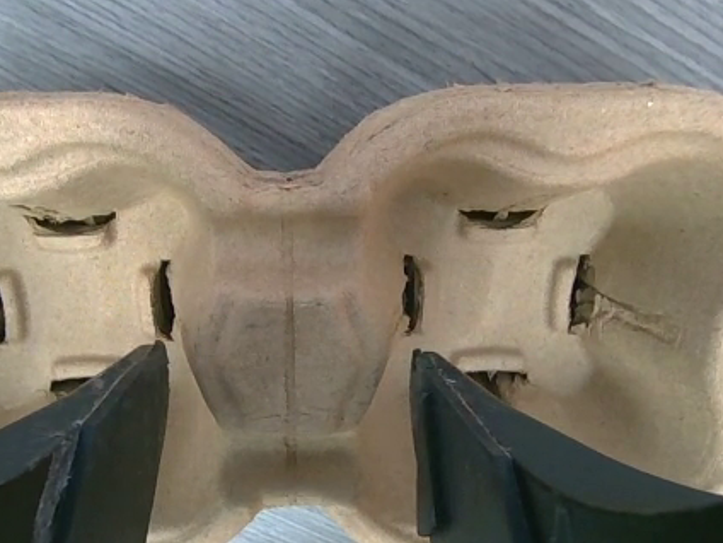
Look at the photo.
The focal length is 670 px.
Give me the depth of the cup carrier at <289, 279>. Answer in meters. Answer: 0.120 meters.
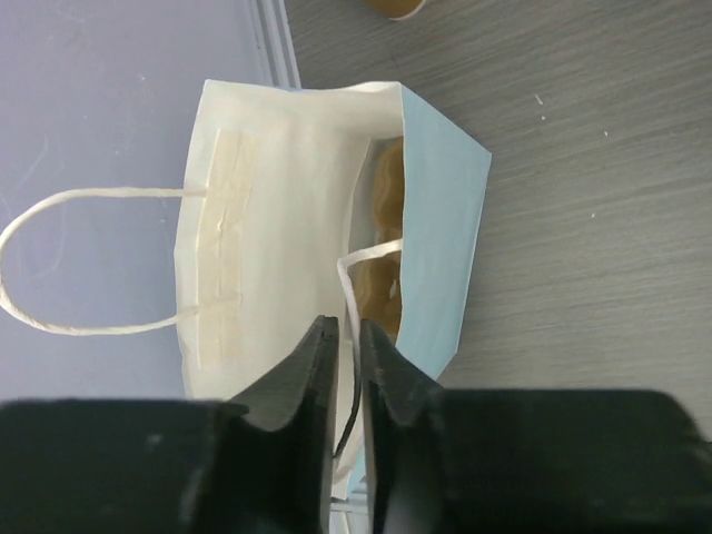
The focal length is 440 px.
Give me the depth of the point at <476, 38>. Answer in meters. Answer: 0.423 meters.
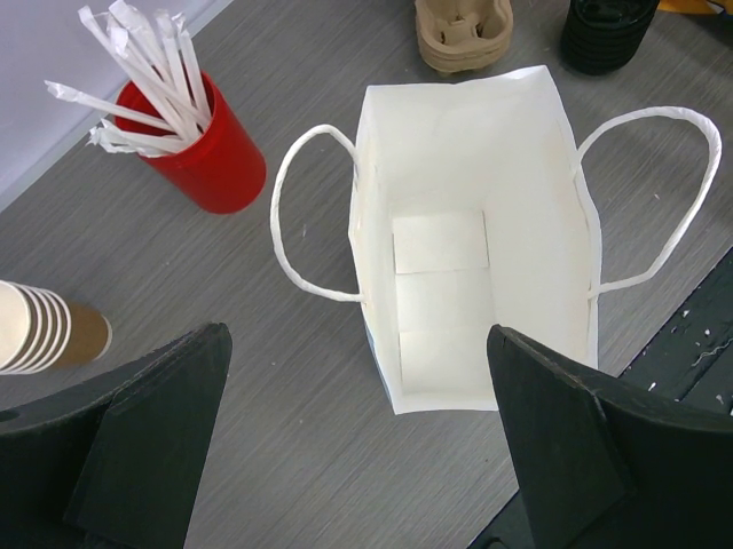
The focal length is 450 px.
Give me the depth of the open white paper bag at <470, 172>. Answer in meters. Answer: 0.410 meters.
